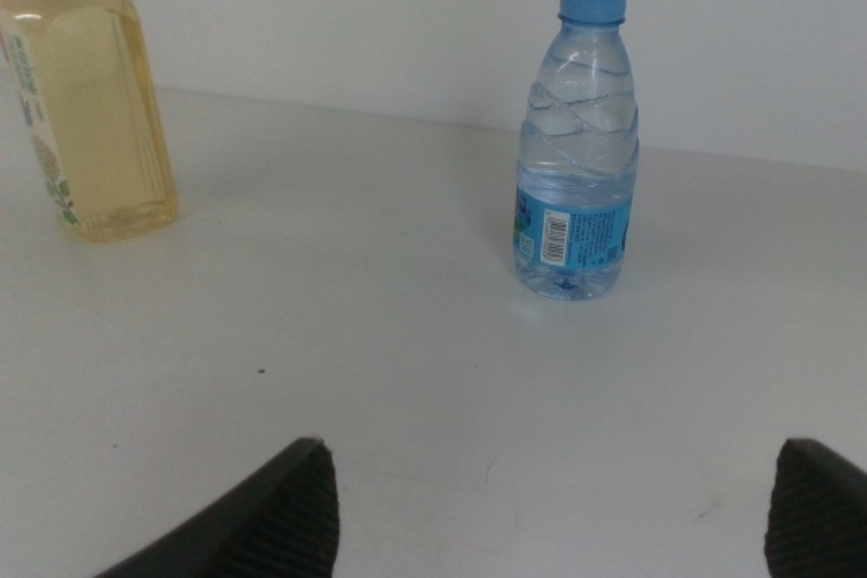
The end effector points straight at the bottle at (73,39) after shifting 23.4 cm left and 6.2 cm up.
Depth-wise, along the approach, the bottle at (73,39) lies in front of the fingers by 29.5 cm.
